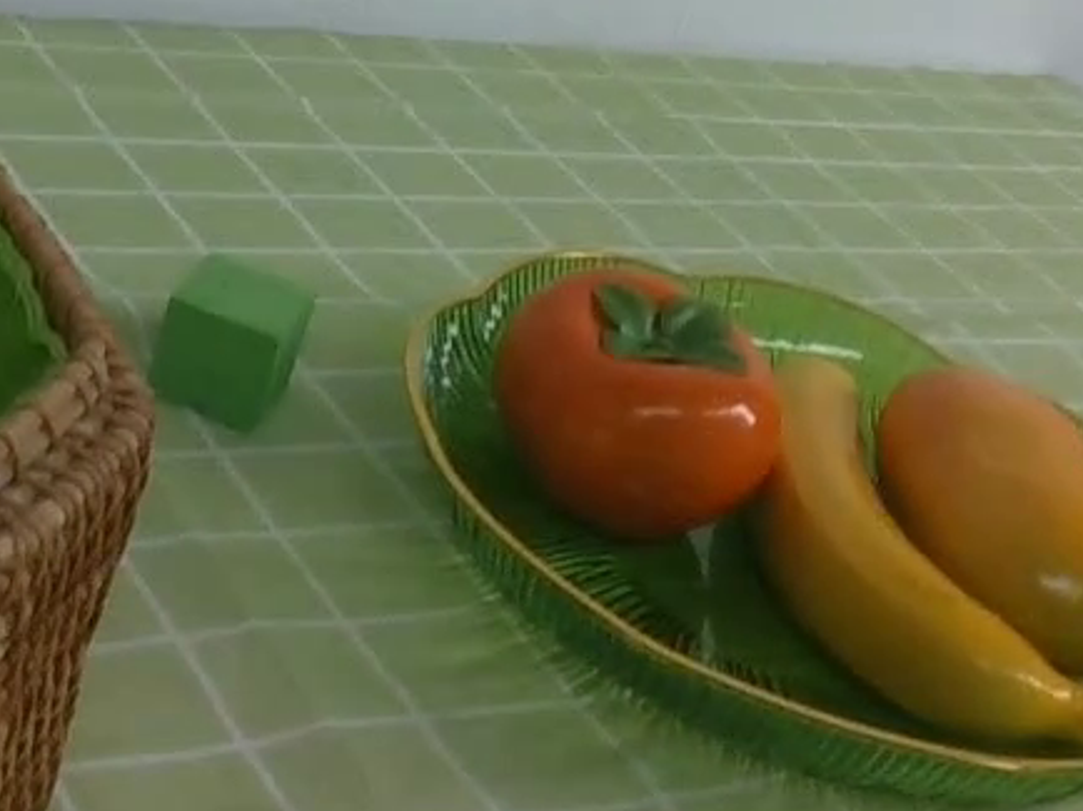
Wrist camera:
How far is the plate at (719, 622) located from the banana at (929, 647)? ~5.6 cm
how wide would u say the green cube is Looks like 3.6 cm.
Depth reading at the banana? That's 55.2 cm.
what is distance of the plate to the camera It's roughly 58.1 cm from the lens.
